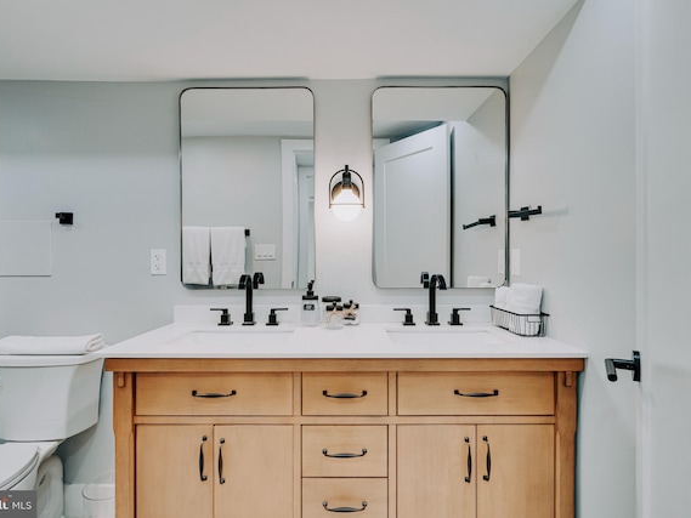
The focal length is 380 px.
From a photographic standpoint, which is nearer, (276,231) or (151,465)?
(151,465)

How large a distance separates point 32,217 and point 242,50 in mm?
1385

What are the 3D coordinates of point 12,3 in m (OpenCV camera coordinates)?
(-1.20, -0.93, 1.35)

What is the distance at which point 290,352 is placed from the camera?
53.0 inches

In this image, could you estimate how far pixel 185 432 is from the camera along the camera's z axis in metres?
1.37

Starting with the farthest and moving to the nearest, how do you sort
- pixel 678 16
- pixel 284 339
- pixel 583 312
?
pixel 284 339 > pixel 583 312 > pixel 678 16

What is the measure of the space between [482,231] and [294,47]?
4.04 ft

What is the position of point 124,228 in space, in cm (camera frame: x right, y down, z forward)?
(-115, -16, 195)

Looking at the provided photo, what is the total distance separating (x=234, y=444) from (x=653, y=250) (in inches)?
54.8

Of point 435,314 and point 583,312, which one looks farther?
point 435,314

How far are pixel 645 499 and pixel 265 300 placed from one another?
159cm

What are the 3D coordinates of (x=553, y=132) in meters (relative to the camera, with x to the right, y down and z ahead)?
(0.83, -0.51, 1.53)

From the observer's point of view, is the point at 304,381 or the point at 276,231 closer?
the point at 304,381

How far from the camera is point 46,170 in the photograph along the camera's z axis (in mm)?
1933

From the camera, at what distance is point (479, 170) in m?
1.92

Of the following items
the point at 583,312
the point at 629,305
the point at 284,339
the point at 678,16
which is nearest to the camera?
the point at 678,16

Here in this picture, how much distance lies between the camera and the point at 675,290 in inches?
31.7

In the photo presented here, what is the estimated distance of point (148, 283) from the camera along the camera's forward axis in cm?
196

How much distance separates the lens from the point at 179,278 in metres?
1.96

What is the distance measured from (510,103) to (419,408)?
5.01 feet

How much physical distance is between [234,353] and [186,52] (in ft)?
4.38

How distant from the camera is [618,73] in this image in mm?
1151

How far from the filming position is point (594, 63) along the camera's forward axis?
1.27 meters
